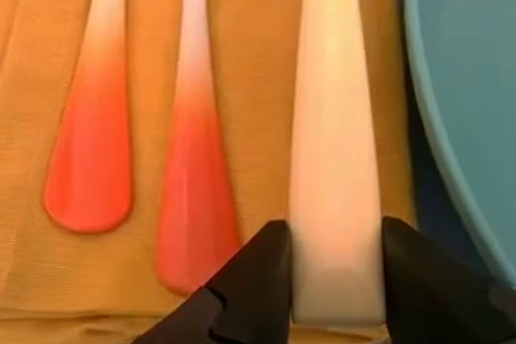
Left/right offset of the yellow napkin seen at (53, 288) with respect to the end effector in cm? left 6.3
